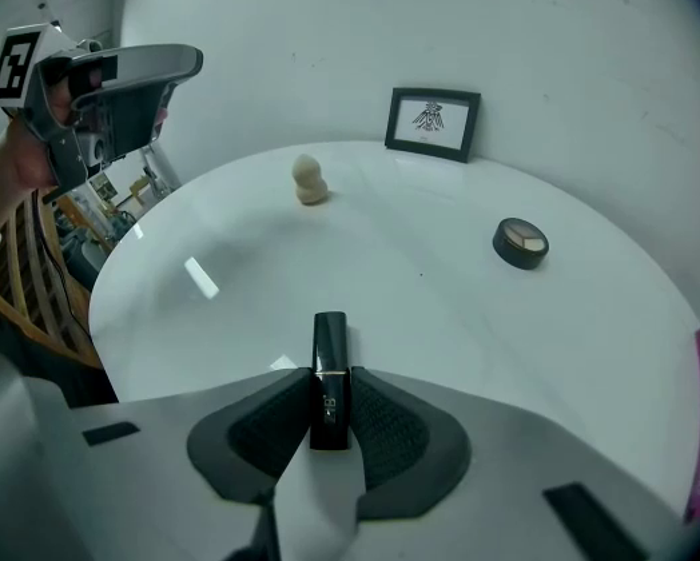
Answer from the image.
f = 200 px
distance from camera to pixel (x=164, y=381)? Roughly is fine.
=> Its depth is about 11 cm.
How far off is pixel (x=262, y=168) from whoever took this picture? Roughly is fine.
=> It's roughly 36 cm from the lens.
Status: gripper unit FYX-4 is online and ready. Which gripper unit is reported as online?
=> FYX-4
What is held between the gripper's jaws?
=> A black tube with a gold band, like a lipstick
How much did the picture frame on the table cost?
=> Can't tell from the photo
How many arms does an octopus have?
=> Eight
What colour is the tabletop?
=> White
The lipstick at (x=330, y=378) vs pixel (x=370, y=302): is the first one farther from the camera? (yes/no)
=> no
